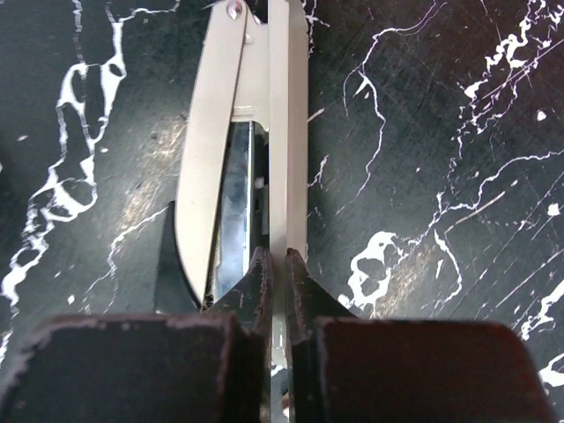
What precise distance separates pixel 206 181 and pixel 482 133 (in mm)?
134

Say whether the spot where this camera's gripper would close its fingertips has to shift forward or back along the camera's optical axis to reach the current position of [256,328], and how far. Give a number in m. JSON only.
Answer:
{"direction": "back", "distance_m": 0.071}

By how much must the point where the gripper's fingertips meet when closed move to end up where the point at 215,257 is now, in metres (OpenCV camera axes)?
(-0.029, -0.001, 0.003)

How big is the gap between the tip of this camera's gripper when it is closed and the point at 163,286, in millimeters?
55

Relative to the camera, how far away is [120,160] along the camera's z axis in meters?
0.168

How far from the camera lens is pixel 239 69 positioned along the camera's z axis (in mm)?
136

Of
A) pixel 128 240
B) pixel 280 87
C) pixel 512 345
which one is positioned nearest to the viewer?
pixel 512 345

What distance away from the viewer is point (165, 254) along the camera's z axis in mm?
155

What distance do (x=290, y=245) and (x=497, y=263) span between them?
12.0 cm

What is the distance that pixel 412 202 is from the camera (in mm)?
174

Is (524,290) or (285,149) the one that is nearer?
(285,149)

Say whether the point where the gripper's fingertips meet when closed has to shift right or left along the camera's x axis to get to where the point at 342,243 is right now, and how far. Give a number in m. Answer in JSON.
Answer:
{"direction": "right", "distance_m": 0.031}

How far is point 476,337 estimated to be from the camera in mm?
33

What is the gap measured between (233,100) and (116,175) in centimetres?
7.5

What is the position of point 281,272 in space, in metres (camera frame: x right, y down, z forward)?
(-0.002, 0.022, 0.133)

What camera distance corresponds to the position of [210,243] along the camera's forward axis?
150 mm

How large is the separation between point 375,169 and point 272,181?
0.064 m

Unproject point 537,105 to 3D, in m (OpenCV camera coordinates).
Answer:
(0.121, -0.053, 0.164)

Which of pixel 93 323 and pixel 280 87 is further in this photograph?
pixel 280 87

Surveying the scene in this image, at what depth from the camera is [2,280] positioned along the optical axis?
18.2 centimetres

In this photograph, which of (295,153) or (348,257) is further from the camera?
(348,257)

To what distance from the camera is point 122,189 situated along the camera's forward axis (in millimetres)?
172

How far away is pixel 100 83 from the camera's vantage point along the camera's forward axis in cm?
16.0

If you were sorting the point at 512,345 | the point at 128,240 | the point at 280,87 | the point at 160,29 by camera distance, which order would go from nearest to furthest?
1. the point at 512,345
2. the point at 280,87
3. the point at 160,29
4. the point at 128,240

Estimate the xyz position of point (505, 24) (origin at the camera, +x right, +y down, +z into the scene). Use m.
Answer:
(0.101, -0.087, 0.156)

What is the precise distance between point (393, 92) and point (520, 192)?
83 millimetres

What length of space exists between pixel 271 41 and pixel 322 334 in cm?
11.6
